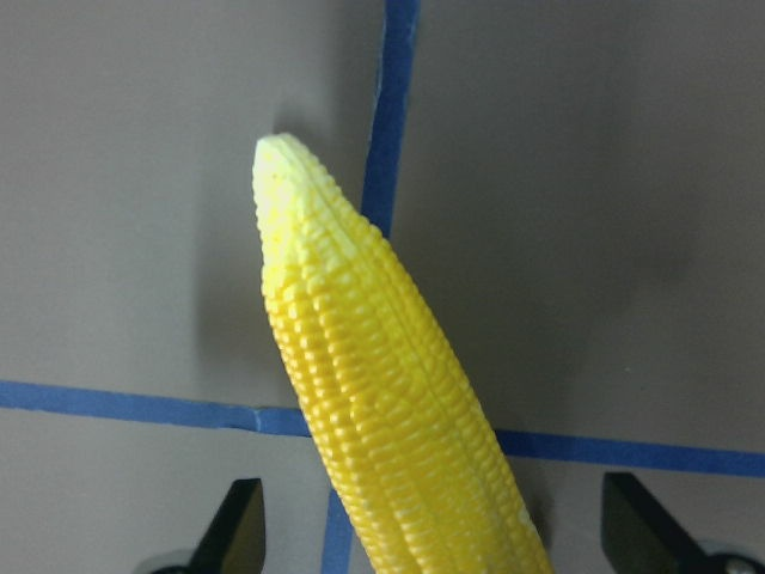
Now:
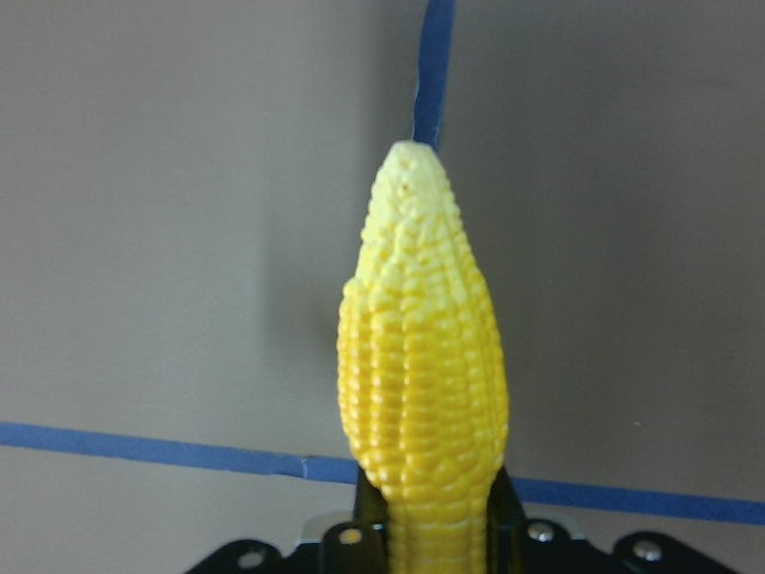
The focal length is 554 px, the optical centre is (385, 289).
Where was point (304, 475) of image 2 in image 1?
[257, 428]
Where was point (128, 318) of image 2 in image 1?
[44, 248]
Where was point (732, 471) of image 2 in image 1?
[726, 421]
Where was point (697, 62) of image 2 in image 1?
out of view
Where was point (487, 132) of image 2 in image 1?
[469, 26]
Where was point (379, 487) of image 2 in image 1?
moved
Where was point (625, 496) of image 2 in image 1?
[611, 448]
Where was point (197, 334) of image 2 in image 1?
[128, 267]
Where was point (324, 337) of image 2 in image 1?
hidden
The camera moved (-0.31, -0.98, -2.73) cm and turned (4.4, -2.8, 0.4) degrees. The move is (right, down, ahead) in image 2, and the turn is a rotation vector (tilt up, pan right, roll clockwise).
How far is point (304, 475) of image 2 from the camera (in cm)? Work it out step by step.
Same point in image 1: (257, 428)
Lens distortion: small
With the camera's turn undone = (257, 428) rotated by (-4.4, 2.8, -0.4) degrees = (284, 473)
Shift in x = 284 − 304 = -20 px
Pixels from centre = 284 − 385 = -101 px
Depth = (focal length × move right − pixels from centre × move ahead) ÷ shift = (554 × (-0.31) − (-101) × (-2.73)) ÷ (-20) = (-171.74 − 275.73) ÷ (-20) = -447.47 ÷ (-20) = 22.4 cm
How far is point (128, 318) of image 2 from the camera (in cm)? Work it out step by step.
Same point in image 1: (44, 248)
Lens distortion: small
With the camera's turn undone = (44, 248) rotated by (-4.4, 2.8, -0.4) degrees = (81, 293)
Shift in x = 81 − 128 = -47 px
Pixels from centre = 81 − 385 = -304 px
Depth = (focal length × move right − pixels from centre × move ahead) ÷ shift = (554 × (-0.31) − (-304) × (-2.73)) ÷ (-47) = (-171.74 − 829.92) ÷ (-47) = -1001.66 ÷ (-47) = 21.3 cm
